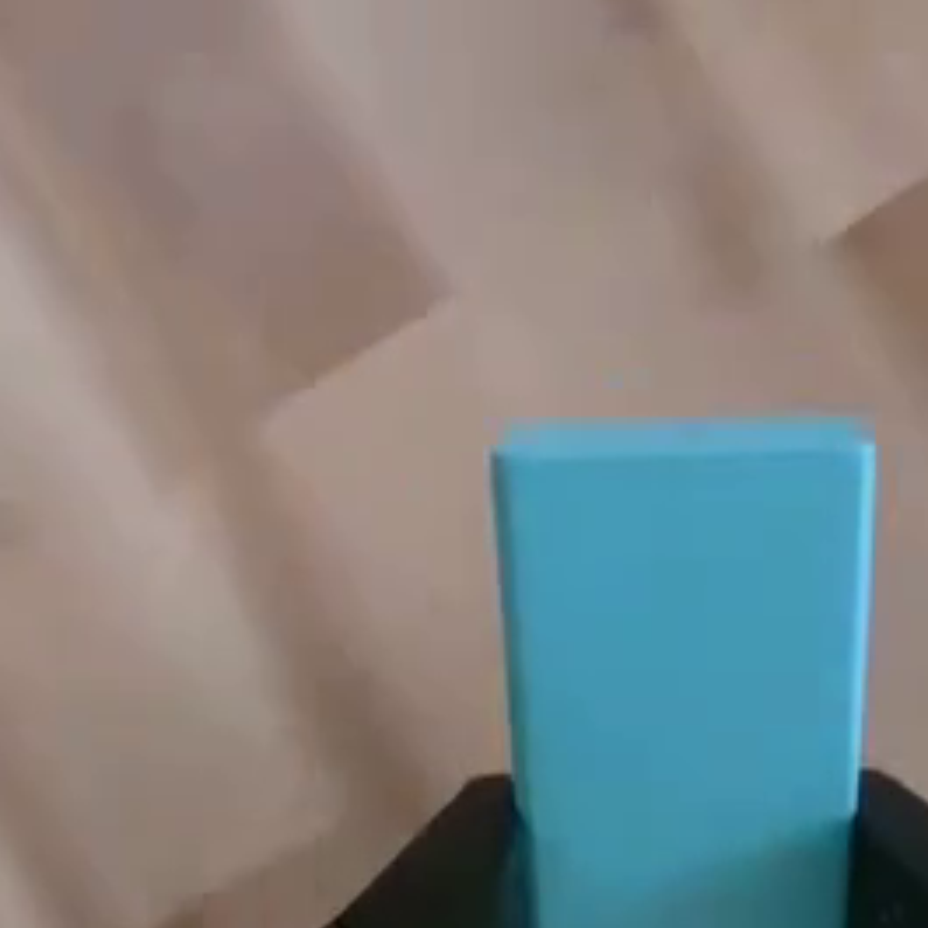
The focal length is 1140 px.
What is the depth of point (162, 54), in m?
0.14
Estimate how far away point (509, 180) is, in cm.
14.2
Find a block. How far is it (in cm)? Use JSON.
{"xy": [684, 527], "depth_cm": 8.6}
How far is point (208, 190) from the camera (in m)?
0.14
